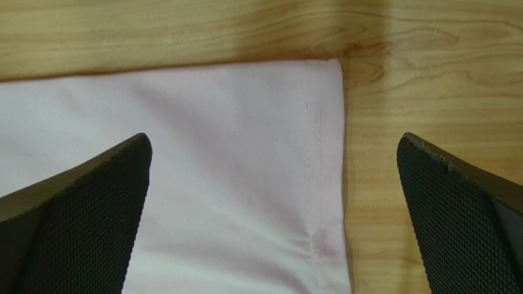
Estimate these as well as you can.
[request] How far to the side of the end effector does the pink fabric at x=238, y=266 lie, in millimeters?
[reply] Seen from the wrist camera, the pink fabric at x=238, y=266 is offset from the fingertips by 23 millimetres to the left.
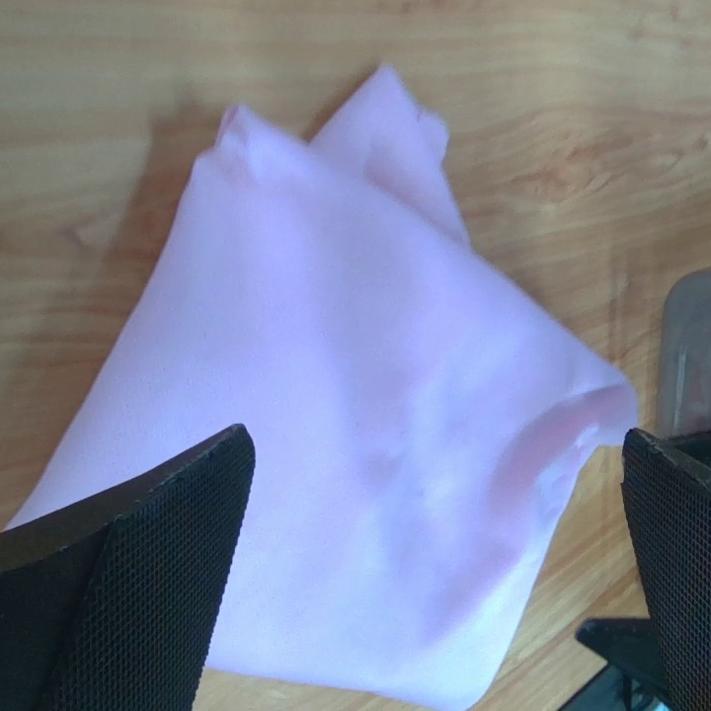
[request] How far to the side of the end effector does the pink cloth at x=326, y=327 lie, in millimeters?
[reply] Seen from the wrist camera, the pink cloth at x=326, y=327 is offset from the fingertips by 41 millimetres to the left.
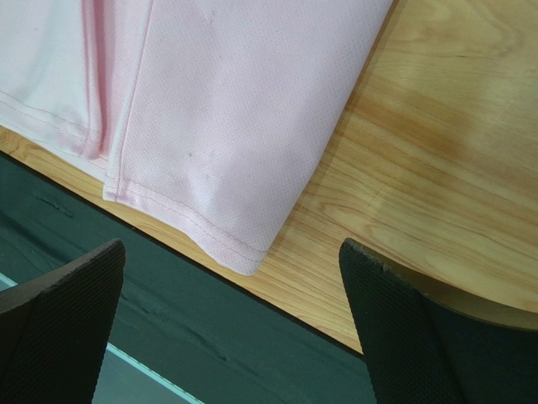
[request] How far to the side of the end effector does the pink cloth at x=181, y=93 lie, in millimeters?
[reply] Seen from the wrist camera, the pink cloth at x=181, y=93 is offset from the fingertips by 27 millimetres to the left.
